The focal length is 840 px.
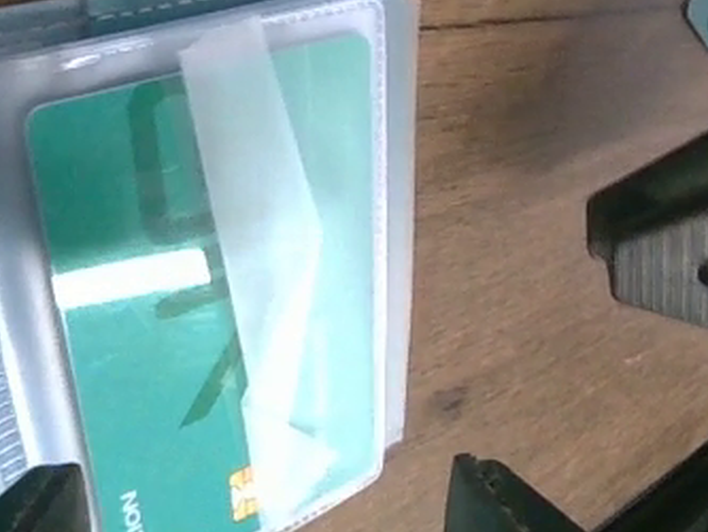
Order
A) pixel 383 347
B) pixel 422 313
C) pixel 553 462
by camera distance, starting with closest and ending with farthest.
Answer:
pixel 383 347
pixel 422 313
pixel 553 462

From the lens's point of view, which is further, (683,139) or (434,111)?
(683,139)

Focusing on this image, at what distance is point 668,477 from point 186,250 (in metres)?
0.29

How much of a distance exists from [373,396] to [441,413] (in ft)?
0.17

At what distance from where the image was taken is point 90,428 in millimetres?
117

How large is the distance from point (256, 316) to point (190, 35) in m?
0.04

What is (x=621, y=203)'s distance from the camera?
0.18m

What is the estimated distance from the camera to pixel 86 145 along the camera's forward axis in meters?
0.10

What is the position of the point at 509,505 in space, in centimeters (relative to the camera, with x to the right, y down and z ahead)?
(1.4, 2.2, 8.2)

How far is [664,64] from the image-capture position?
0.734 ft

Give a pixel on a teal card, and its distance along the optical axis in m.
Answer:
[194, 330], 0.124 m

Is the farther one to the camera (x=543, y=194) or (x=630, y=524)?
(x=630, y=524)

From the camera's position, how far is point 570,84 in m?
0.20

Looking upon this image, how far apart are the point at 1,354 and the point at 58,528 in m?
0.03

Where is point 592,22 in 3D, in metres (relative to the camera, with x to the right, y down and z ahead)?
(0.054, -0.056, 0.193)

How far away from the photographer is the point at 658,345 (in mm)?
286

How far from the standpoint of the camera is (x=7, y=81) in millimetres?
96

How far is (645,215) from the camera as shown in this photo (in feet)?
0.56
